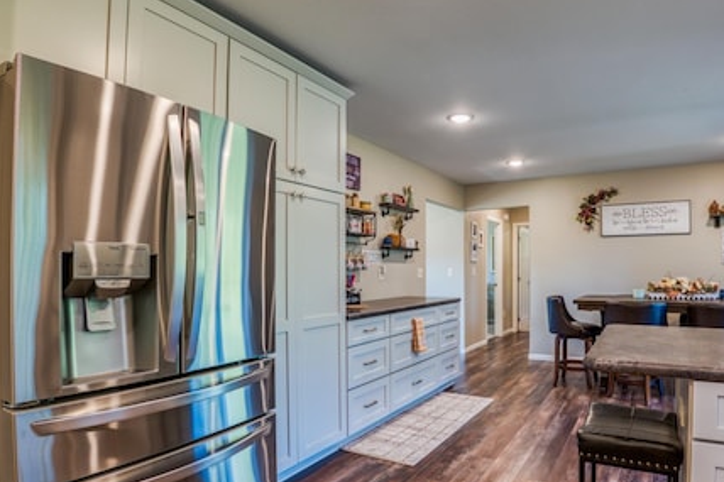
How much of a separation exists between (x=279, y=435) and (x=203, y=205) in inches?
51.9

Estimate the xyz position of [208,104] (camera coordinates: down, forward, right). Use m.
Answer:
(-0.61, 2.20, -0.66)

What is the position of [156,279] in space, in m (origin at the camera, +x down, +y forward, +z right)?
(0.14, 1.63, -0.67)

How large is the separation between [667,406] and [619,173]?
2817mm

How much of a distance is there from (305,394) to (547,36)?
2332mm

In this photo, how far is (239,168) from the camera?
192cm

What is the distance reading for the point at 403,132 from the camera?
4045 millimetres

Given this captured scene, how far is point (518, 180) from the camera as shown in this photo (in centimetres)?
581

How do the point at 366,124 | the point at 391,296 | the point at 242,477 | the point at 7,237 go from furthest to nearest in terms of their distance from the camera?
the point at 391,296
the point at 366,124
the point at 242,477
the point at 7,237

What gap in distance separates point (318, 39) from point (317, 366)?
1.80 m

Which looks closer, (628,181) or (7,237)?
(7,237)

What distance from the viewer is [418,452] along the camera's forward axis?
111 inches

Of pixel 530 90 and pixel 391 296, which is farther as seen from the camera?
pixel 391 296

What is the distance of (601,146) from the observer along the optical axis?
4133 millimetres

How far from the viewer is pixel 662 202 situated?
479 centimetres

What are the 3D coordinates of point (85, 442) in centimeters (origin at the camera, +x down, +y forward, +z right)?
(61, 144, -81)

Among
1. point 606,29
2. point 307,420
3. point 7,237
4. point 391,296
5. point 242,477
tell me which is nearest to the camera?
point 7,237

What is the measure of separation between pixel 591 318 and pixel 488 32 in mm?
4149

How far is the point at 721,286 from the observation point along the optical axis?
437cm

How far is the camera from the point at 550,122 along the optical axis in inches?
140

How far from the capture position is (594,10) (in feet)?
6.56

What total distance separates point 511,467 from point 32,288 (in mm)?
2477

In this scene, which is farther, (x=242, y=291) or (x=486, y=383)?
(x=486, y=383)
